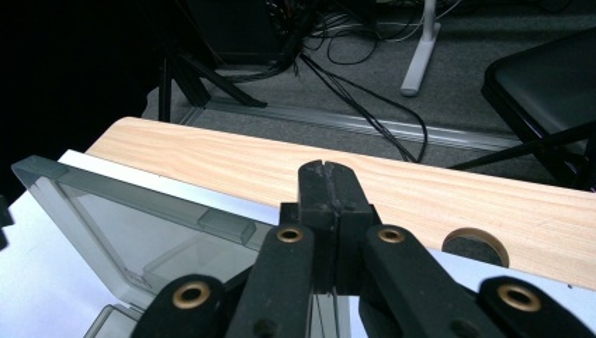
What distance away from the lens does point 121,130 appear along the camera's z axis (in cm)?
49.5

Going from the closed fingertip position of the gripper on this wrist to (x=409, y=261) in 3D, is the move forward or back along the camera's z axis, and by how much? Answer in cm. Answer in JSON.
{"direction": "back", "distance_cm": 5.1}

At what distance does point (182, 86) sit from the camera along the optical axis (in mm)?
1450

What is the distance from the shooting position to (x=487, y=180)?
29.1 cm

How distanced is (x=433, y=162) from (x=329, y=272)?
1.067 meters

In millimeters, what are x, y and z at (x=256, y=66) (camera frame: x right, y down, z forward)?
(-212, -524, 1581)

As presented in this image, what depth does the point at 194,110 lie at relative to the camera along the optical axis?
157.0 centimetres

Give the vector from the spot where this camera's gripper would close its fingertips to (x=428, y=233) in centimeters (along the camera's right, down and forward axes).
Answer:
(10.9, 5.2, 16.3)

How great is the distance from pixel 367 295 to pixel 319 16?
189.2 centimetres

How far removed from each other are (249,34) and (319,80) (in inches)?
15.00

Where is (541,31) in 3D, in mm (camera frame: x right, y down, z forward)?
(1035, -578, 1285)

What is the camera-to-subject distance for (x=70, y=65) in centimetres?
108.9

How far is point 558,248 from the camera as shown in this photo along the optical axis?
9.53 inches

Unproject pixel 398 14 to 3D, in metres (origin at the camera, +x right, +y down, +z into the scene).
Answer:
(0.539, -0.818, 1.621)

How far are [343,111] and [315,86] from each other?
23.4cm

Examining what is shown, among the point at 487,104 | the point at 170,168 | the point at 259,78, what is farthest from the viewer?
the point at 259,78

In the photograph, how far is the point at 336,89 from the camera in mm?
1379

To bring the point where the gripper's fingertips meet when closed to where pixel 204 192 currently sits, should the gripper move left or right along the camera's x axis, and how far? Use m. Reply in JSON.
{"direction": "left", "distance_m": 0.113}

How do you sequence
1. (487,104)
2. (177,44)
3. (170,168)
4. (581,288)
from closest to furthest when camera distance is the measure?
(581,288), (170,168), (487,104), (177,44)

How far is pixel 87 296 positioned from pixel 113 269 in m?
0.103

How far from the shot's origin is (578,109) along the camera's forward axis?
0.540m

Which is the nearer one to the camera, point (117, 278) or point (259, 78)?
point (117, 278)

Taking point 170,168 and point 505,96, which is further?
point 505,96

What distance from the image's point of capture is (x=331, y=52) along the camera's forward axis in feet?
5.109

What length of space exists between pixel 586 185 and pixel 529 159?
0.553 metres

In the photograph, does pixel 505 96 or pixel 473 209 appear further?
pixel 505 96

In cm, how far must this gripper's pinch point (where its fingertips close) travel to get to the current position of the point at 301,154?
25.8
